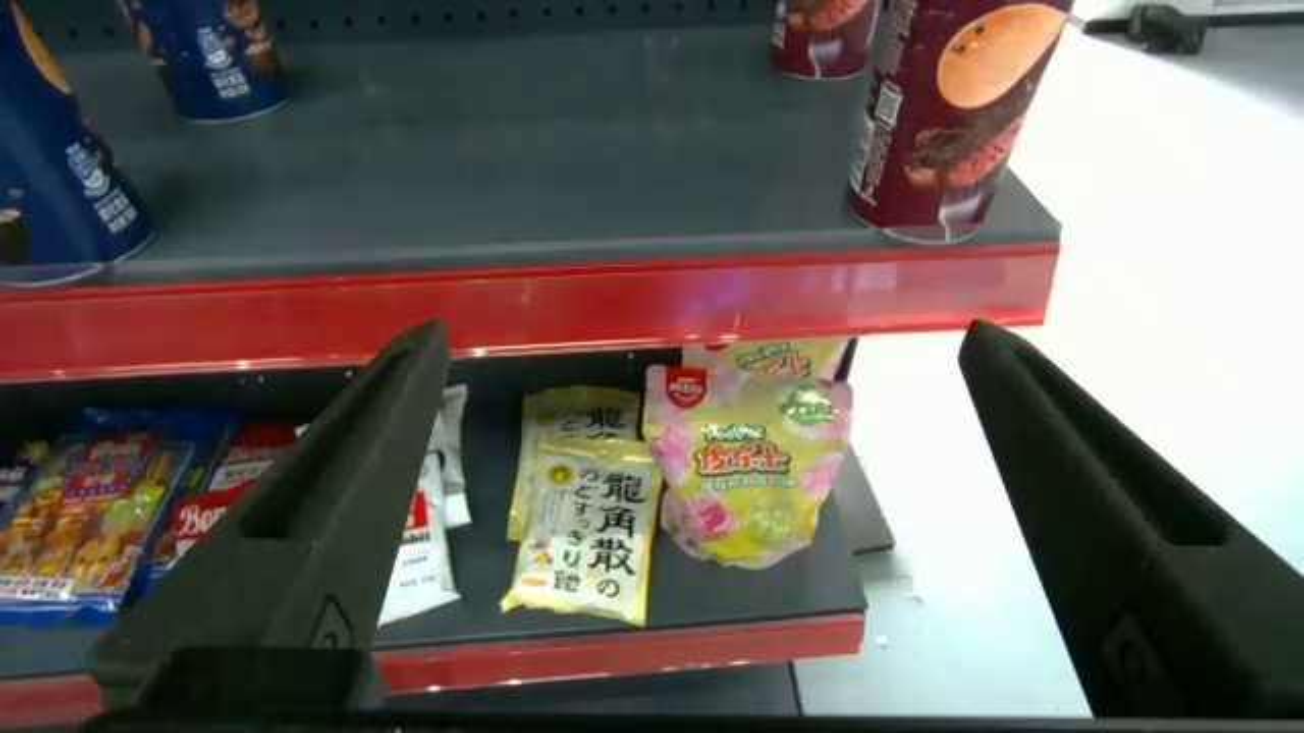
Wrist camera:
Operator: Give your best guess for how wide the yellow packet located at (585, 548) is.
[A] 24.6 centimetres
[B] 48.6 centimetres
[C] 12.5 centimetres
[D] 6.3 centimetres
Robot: [C]
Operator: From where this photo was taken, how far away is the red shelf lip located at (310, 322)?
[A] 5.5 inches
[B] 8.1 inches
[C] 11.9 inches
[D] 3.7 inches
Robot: [C]
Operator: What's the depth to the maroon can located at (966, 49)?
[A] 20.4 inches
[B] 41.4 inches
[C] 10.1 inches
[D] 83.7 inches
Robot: [C]
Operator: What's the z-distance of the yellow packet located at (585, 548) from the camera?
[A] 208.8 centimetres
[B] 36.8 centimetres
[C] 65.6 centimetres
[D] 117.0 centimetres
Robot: [C]
